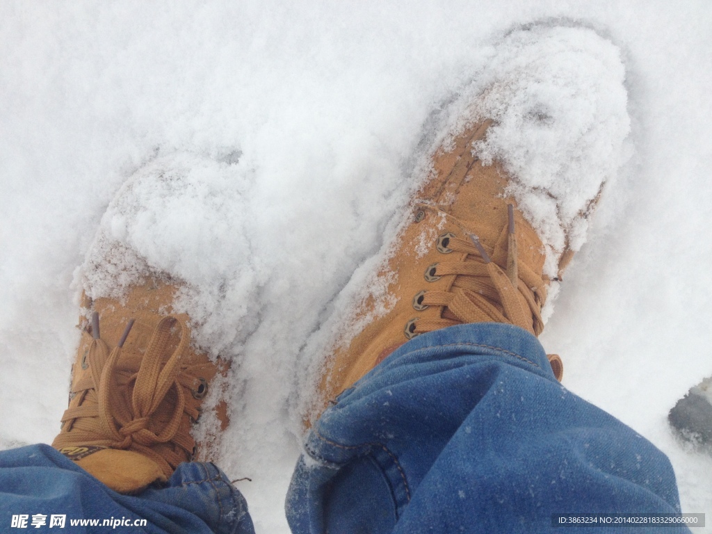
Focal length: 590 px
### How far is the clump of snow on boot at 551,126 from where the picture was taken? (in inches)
13.2 inches

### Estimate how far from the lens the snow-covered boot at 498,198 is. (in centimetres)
34.2 centimetres

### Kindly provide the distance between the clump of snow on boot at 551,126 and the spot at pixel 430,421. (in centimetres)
20.7 centimetres

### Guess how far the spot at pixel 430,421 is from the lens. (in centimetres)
20.1 centimetres

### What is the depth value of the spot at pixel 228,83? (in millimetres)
351 millimetres

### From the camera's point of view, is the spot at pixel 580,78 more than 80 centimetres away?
No

